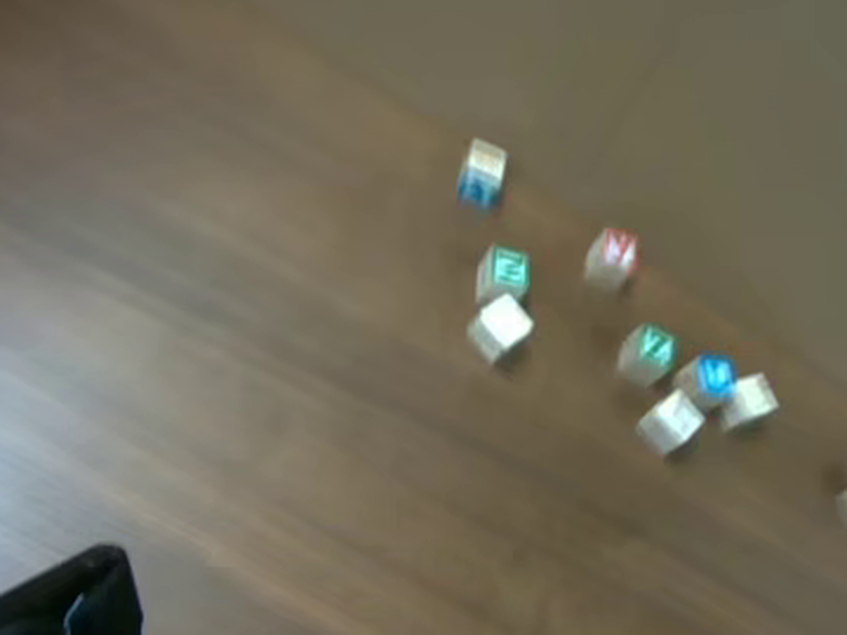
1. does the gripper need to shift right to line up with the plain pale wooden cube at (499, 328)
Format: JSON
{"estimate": false}
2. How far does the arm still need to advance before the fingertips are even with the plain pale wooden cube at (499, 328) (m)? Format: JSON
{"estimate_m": 0.409}
